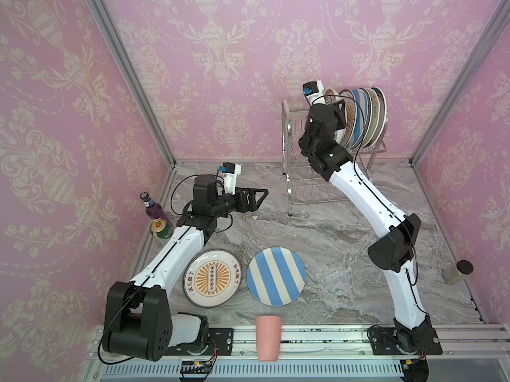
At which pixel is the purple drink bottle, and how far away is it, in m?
(154, 210), 0.893 m
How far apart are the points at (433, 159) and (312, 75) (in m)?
0.671
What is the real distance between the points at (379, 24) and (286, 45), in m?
0.303
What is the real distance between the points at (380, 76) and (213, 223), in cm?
79.7
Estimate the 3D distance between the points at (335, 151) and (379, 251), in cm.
25.1
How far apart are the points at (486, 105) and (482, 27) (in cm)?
24.2
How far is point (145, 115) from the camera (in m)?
1.034
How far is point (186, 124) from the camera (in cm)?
111.4
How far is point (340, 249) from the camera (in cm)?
94.5
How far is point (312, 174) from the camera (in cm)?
119.0
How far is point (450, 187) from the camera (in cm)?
101.7
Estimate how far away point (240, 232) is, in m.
0.992
